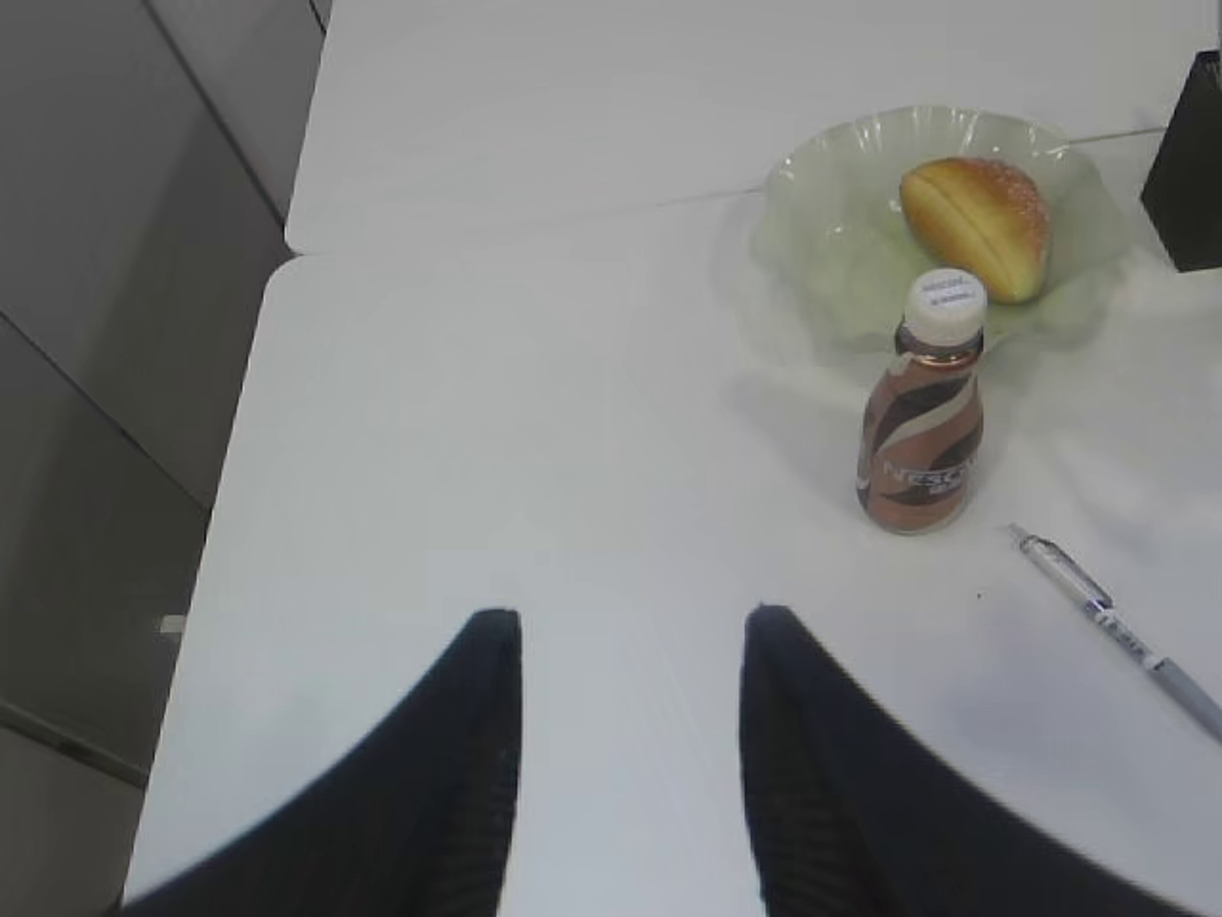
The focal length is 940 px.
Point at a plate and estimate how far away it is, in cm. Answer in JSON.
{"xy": [833, 234], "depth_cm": 63.6}
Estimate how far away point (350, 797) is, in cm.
7.6
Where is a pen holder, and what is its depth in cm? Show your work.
Location: (1180, 195)
Edges: (1181, 96), (1181, 270)
Span in the image = 270 − 96 = 174 px
Actual span ≈ 10.3 cm
Depth = focal length × actual span ÷ span in the image = 940 × 10.3 ÷ 174 = 55.6 cm
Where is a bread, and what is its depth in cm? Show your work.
Location: (974, 211)
Edges: (917, 168), (1045, 264)
Span in the image = √((1045 − 917)² + (264 − 168)²) = 160 px
Actual span ≈ 10.1 cm
Depth = focal length × actual span ÷ span in the image = 940 × 10.1 ÷ 160 = 59.3 cm
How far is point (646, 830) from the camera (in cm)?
44.6
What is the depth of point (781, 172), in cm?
62.6
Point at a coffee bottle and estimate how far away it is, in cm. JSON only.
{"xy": [923, 428], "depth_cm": 43.8}
